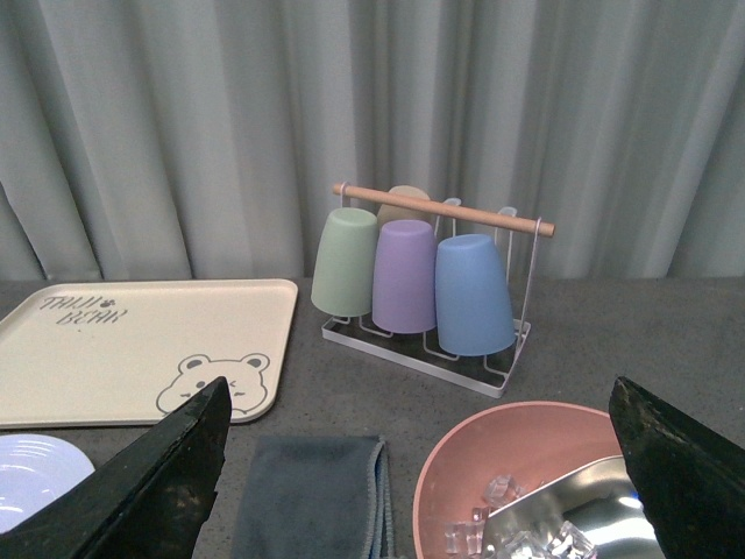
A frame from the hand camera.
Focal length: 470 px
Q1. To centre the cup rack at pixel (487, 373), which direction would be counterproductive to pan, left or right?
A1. Left.

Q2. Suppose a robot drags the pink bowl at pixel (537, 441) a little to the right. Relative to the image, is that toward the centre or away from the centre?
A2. Away from the centre.

